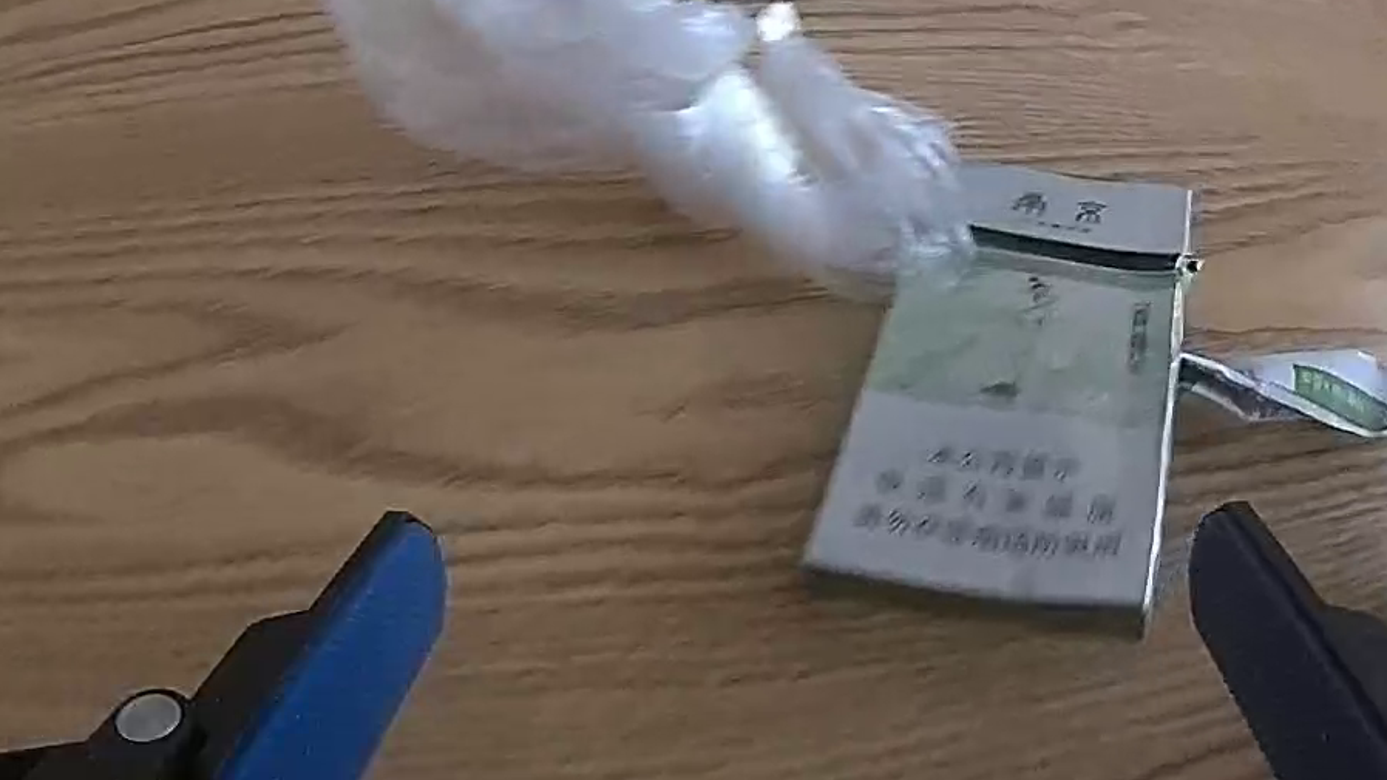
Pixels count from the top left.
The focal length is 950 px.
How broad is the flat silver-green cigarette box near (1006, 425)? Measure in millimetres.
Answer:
I'd estimate 55 mm.
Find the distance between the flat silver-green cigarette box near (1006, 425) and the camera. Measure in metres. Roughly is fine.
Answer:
Its depth is about 0.16 m.
